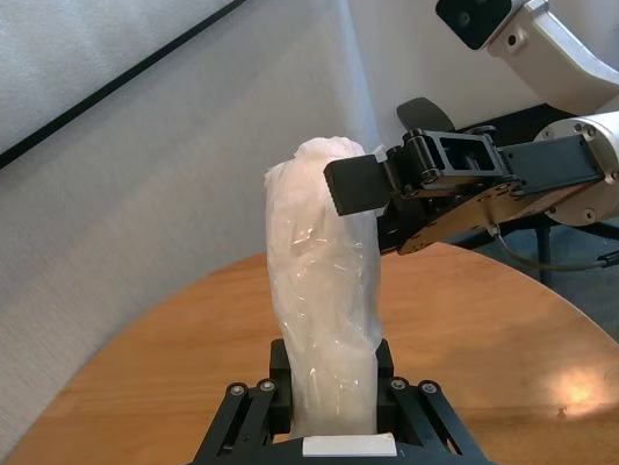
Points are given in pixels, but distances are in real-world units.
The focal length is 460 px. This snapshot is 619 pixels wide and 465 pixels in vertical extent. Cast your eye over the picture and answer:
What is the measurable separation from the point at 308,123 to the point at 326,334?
2.912 feet

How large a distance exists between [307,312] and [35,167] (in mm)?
471

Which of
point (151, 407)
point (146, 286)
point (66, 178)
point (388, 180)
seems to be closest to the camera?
point (388, 180)

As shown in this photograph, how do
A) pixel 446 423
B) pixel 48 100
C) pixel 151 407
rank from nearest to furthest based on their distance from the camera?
1. pixel 446 423
2. pixel 151 407
3. pixel 48 100

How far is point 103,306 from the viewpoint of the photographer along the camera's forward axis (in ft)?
1.898

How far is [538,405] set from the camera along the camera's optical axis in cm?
32.9

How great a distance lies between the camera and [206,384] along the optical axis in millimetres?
459

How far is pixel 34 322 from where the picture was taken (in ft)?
1.651

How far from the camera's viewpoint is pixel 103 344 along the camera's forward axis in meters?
0.577

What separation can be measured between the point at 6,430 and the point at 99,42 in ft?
1.485

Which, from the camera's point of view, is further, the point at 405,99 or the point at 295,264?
the point at 405,99

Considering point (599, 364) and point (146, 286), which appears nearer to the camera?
point (599, 364)

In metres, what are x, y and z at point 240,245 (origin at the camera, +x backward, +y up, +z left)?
(-0.808, -0.023, 0.122)

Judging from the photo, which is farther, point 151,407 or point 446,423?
point 151,407

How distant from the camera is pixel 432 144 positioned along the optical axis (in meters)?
0.154

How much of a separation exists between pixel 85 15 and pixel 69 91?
97 mm

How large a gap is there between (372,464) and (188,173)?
25.56 inches

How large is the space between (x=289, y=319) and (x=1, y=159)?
0.431 metres

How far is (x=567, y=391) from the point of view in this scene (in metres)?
0.330

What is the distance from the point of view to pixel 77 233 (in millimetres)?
546

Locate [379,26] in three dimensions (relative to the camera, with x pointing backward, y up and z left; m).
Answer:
(-1.108, 0.506, -0.171)

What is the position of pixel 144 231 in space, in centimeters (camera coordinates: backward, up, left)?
(-63.1, 0.1, 23.0)

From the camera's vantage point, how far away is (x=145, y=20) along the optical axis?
0.600m
